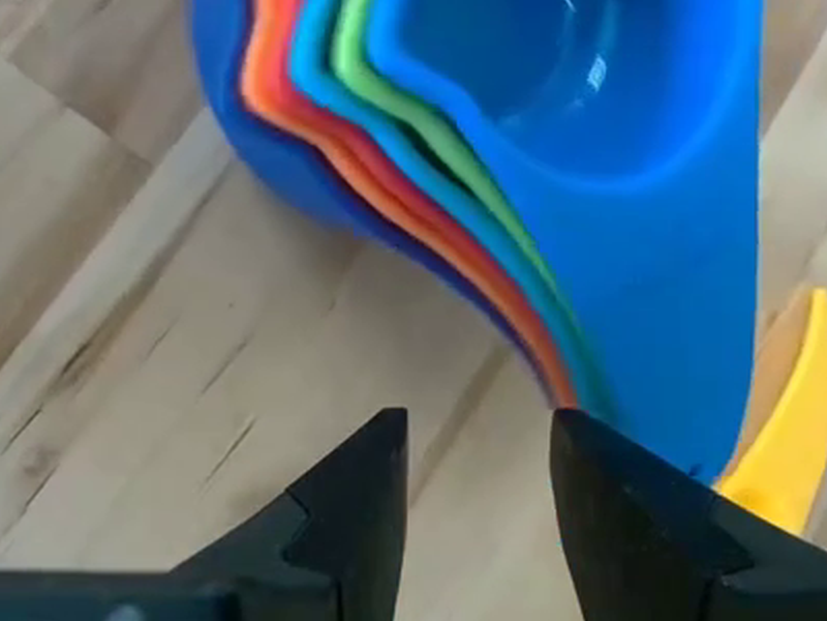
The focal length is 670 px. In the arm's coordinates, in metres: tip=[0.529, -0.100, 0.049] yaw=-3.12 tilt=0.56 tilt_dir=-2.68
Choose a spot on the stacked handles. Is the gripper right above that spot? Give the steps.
Stacked handles: pixel (559, 369)
Going straight down, the gripper lands at: (356, 381)
Offset right in the picture ~ 0.007 m
Offset up in the picture ~ 0.012 m
Picture right, in the arm's axes = (cos(yaw), sin(yaw)) = (cos(-3.12), sin(-3.12)) = (-1.000, -0.022)
Picture up, in the arm's axes = (-sin(yaw), cos(yaw)) = (0.022, -1.000)
Move = offset right * picture right + offset up * picture up = 0.007 * (-1.000, -0.022) + 0.012 * (0.022, -1.000) = (-0.007, -0.012) m
Target = tip + move = (0.529, -0.100) + (-0.007, -0.012) = (0.522, -0.112) m
Length of the move = sqrt((-0.007)**2 + (-0.012)**2) = 0.014 m
Lined up (within 0.02 m)? 0.014 < 0.02, so yes
